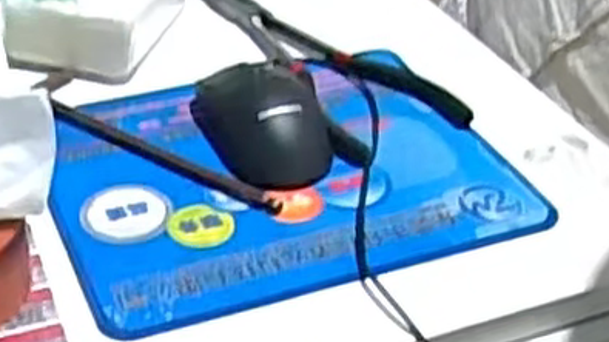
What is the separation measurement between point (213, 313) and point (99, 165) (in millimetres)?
134

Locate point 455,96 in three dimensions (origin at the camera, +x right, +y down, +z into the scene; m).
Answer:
(0.096, -0.048, 0.677)

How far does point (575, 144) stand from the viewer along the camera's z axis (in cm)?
64.4

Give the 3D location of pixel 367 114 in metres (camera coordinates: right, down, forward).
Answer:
(0.039, -0.034, 0.650)

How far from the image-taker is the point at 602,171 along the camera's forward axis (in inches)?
24.59

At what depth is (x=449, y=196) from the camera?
59.2 cm

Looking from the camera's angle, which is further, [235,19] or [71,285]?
[235,19]

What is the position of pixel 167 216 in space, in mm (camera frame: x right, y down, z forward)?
(-74, 24, 565)

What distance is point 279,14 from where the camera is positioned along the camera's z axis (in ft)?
2.488

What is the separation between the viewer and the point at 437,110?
0.659 metres

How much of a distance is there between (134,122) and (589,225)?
10.66 inches

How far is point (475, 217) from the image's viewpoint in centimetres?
57.7

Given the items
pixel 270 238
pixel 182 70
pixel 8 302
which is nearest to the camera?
pixel 8 302

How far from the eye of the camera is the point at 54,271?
0.527 meters

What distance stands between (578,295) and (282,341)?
163 mm

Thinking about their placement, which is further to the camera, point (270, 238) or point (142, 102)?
point (142, 102)

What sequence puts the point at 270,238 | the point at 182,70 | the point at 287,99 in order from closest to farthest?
the point at 270,238 < the point at 287,99 < the point at 182,70

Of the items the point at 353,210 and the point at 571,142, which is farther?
the point at 571,142

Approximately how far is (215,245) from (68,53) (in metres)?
0.193

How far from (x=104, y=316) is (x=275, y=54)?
26.3 centimetres

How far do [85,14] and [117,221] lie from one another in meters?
0.162

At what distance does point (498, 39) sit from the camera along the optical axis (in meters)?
1.003

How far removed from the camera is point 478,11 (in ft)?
3.471
